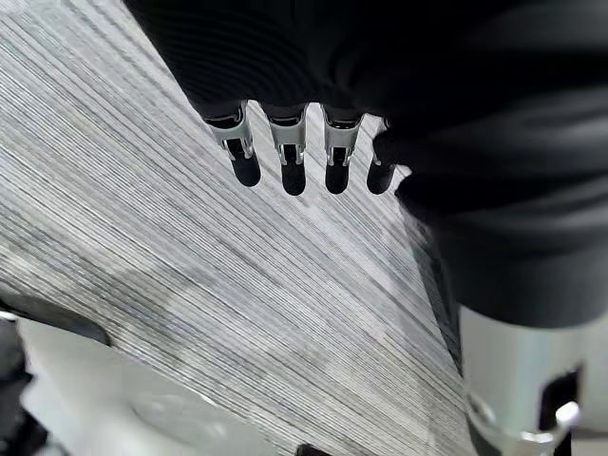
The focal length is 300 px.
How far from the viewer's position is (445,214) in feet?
0.197

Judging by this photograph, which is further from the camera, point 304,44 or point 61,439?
point 61,439

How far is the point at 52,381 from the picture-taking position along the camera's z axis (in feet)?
0.499

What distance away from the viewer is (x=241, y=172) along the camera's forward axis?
6.77 inches

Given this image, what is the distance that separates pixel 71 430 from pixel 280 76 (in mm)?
186

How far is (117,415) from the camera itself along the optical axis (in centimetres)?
14.7

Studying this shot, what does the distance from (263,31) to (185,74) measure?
0.031m

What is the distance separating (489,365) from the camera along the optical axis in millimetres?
69

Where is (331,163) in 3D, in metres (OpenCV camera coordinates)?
(0.012, -0.049, 0.178)

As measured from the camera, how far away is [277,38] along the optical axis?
66 millimetres

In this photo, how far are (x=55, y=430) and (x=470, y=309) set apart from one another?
19.9 cm

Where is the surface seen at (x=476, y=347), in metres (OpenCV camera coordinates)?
(0.039, 0.024, 0.070)

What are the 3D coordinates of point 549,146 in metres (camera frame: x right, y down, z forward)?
(0.037, -0.015, 0.047)

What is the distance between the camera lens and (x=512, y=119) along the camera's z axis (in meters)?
0.047

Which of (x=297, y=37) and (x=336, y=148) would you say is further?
(x=336, y=148)

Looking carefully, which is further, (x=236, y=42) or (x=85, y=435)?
(x=85, y=435)

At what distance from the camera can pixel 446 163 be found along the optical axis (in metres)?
0.058

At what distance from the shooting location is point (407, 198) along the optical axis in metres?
0.070

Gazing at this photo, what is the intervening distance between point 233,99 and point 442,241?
0.075 m

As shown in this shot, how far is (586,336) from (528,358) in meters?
0.012
